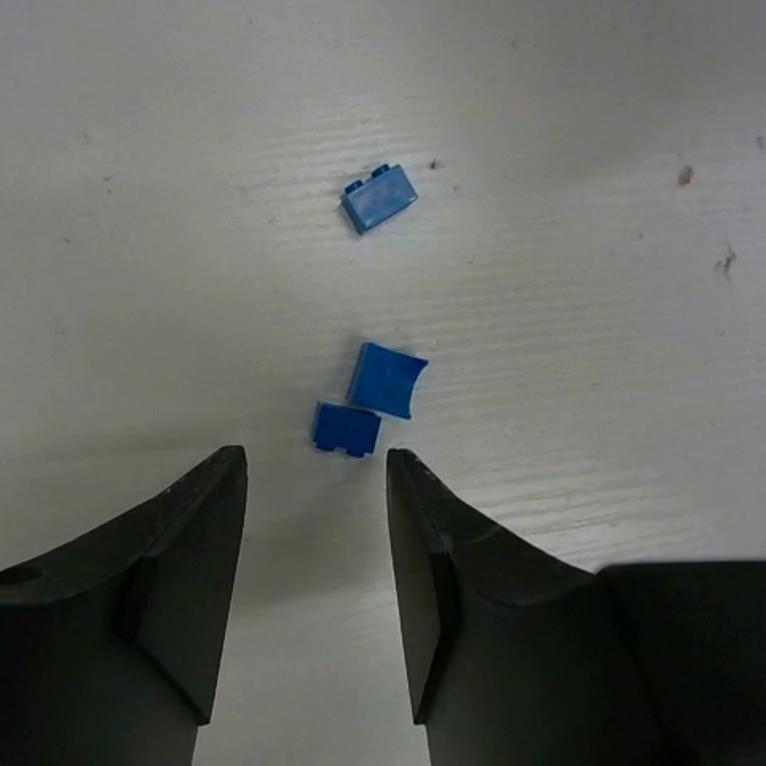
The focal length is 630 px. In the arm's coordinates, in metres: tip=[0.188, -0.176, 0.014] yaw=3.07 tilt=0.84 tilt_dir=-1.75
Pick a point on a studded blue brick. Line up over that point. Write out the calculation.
Studded blue brick: pixel (371, 200)
Where the gripper would land: (321, 454)
Error right in the image ~ 0.013 m
Error up in the image ~ 0.063 m
Image right, in the arm's axes = (cos(yaw), sin(yaw)) = (cos(3.07), sin(3.07)) = (-0.997, 0.072)
Image up, in the arm's axes = (-sin(yaw), cos(yaw)) = (-0.072, -0.997)
Move = error right * image right + error up * image up = 0.013 * (-0.997, 0.072) + 0.063 * (-0.072, -0.997) = (-0.017, -0.062) m
Target = tip + move = (0.188, -0.176) + (-0.017, -0.062) = (0.171, -0.238) m
Length of the move = sqrt((-0.017)**2 + (-0.062)**2) = 0.064 m
Lined up before the move (within 0.02 m)? 0.064 >= 0.02, so no
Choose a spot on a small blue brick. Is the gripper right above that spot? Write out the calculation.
Small blue brick: pixel (350, 430)
Where the gripper would land: (321, 454)
Error right in the image ~ 0.008 m
Error up in the image ~ 0.007 m
Image right, in the arm's axes = (cos(yaw), sin(yaw)) = (cos(3.07), sin(3.07)) = (-0.997, 0.072)
Image up, in the arm's axes = (-sin(yaw), cos(yaw)) = (-0.072, -0.997)
Move = error right * image right + error up * image up = 0.008 * (-0.997, 0.072) + 0.007 * (-0.072, -0.997) = (-0.008, -0.006) m
Target = tip + move = (0.188, -0.176) + (-0.008, -0.006) = (0.180, -0.182) m
Length of the move = sqrt((-0.008)**2 + (-0.006)**2) = 0.010 m
Lined up (within 0.02 m)? 0.010 < 0.02, so yes
